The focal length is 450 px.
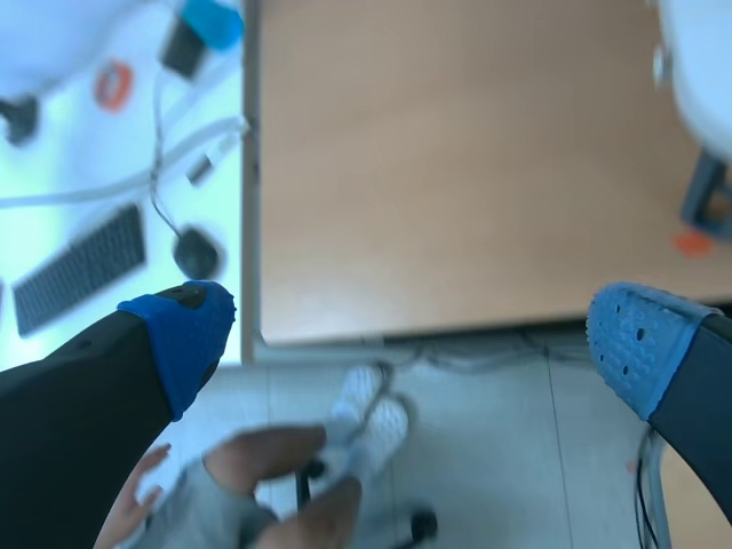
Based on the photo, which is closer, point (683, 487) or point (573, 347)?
point (683, 487)

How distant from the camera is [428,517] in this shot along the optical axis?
3.805 feet

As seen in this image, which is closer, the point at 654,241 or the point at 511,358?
the point at 654,241

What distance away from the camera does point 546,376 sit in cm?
109.7

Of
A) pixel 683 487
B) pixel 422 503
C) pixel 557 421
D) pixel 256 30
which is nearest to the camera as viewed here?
pixel 683 487

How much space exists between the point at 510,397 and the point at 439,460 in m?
0.26

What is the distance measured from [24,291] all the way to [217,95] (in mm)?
572

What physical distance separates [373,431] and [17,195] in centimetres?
102.2

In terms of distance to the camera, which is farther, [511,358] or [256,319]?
[511,358]

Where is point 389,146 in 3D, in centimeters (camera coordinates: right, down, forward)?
(2.3, -16.0, 52.5)

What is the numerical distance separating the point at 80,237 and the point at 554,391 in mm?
1069

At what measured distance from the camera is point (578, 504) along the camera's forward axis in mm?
1020

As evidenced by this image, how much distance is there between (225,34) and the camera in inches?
26.62

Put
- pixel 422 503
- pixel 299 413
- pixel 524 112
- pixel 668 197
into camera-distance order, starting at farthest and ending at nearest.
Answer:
pixel 299 413 > pixel 422 503 > pixel 524 112 > pixel 668 197

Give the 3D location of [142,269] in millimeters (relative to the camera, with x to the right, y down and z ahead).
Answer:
(-363, -23, 716)

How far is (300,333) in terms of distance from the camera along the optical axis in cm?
54.8

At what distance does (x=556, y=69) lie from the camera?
0.45 meters

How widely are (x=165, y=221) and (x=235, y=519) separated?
1.680 ft

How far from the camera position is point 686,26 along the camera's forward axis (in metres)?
0.19

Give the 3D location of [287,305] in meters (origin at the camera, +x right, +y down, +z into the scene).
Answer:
(-0.102, 0.028, 0.566)

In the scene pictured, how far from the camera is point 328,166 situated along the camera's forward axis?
1.855 feet

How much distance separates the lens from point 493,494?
43.85 inches

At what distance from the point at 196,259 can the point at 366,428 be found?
0.80 m
